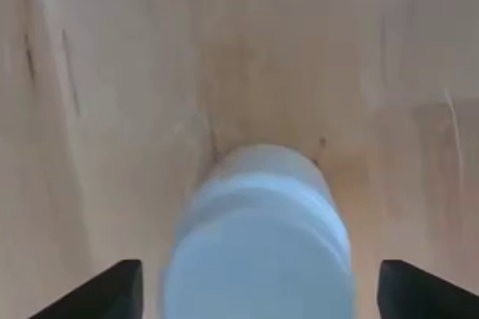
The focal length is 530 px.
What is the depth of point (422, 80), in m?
0.15
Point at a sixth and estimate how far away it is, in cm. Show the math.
Position in the image: (255, 266)
Endpoints: (175, 241), (355, 295)
Apparent span = sqrt((355 - 175)**2 + (295 - 241)**2) = 188 px
True span ~ 3.4 cm
Distance from the camera = focal length * true span / apparent span = 530 * 3.4 / 188 = 9.6 cm
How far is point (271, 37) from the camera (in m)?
0.15
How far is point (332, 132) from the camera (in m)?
0.16
